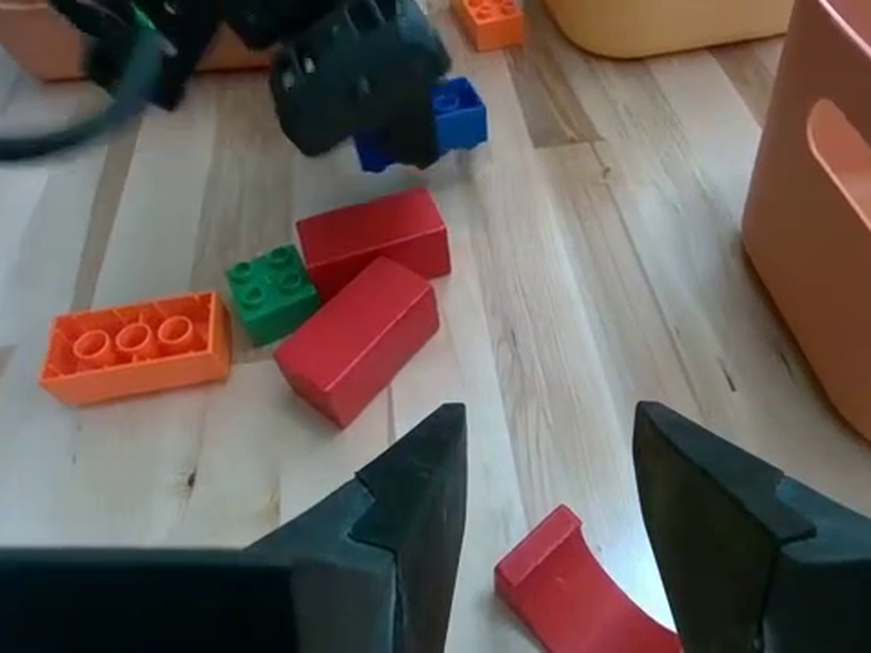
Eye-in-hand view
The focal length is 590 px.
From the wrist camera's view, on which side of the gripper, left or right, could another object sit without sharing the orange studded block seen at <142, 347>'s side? Right
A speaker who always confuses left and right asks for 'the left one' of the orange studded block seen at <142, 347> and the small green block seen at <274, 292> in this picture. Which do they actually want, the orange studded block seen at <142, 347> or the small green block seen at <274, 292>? The small green block
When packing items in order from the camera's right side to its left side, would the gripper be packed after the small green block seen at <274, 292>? No
